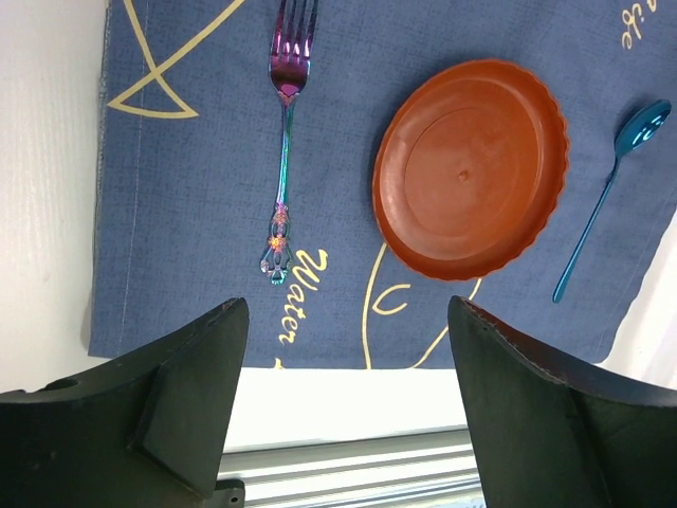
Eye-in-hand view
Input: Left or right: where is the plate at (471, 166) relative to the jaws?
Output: Right.
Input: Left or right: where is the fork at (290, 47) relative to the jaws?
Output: Left.
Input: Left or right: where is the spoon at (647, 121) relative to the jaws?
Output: Right.
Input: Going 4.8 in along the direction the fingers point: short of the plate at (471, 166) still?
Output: Yes.
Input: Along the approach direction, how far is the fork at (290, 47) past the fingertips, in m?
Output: ~0.190 m.
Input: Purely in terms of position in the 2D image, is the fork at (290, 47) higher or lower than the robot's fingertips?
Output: Higher.
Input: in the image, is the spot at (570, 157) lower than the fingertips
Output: No.
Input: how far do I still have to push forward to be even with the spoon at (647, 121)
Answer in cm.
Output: ~24.6 cm.
